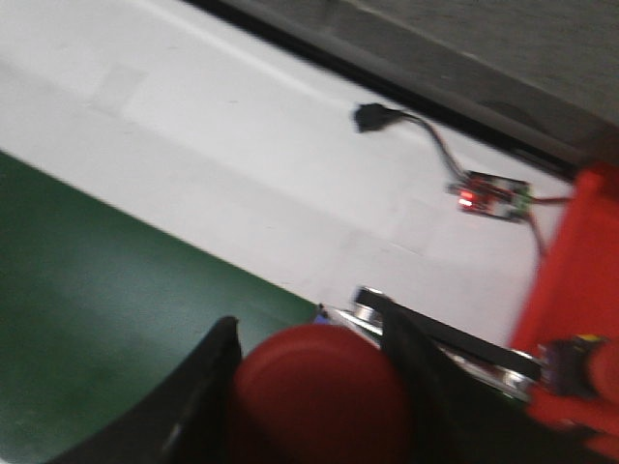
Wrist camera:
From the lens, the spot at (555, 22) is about 31 cm away.
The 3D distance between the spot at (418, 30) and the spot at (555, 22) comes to 9 cm.
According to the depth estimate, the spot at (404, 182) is 38 cm from the camera.
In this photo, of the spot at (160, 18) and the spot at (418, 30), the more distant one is the spot at (160, 18).
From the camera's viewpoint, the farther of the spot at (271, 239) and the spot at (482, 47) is the spot at (271, 239).
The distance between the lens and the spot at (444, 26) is 30 cm.
